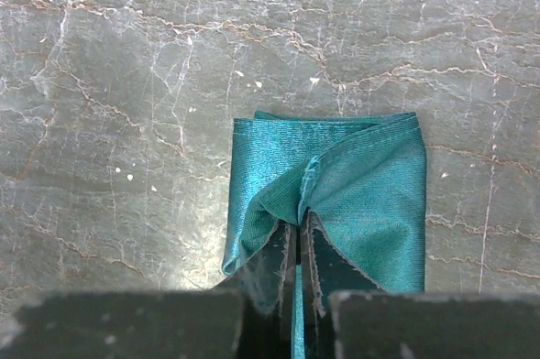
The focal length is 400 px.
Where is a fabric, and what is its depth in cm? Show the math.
Position in the image: (336, 167)
Edges: (229, 199), (425, 202)
Size in pixels = sqrt((425 - 229)^2 + (202 - 199)^2) = 196 px
Real size: about 8.8 cm
Depth = focal length * real size / size in pixels = 400 * 8.8 / 196 = 18.0 cm
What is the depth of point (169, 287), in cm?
18.9
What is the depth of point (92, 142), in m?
0.196
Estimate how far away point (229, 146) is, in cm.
18.8
